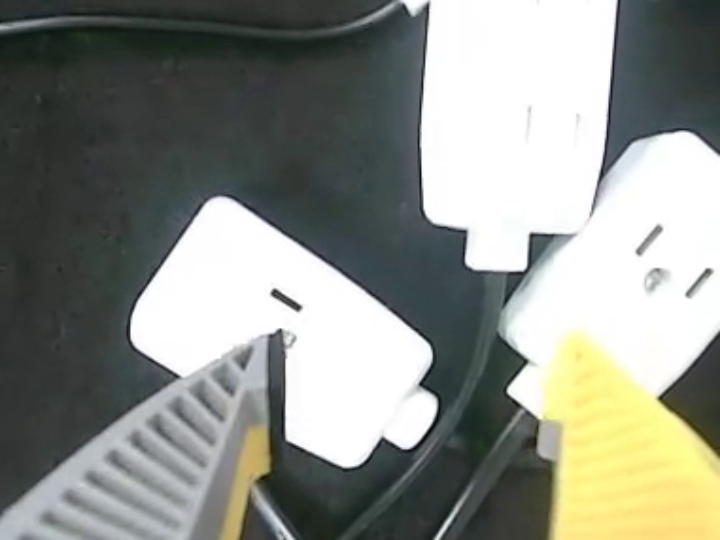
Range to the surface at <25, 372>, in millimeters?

162 mm

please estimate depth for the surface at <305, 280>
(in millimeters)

145 mm

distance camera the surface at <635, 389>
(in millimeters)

119 mm

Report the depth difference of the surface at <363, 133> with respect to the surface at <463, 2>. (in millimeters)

22 mm

